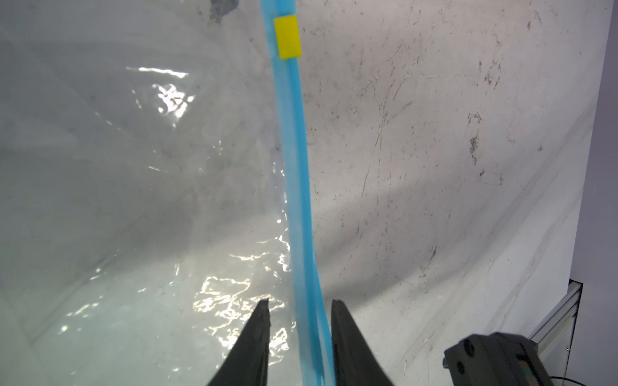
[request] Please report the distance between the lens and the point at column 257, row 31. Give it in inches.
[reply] 4.6 inches
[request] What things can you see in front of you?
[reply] A clear plastic bag with a blue strip and a yellow piece on it, a scuffed white surface, black gripper fingers, and a black object at the lower right.
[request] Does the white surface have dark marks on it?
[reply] Yes, it does.
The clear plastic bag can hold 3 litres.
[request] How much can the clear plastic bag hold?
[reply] 3 litres
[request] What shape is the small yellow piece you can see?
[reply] Roughly rectangular
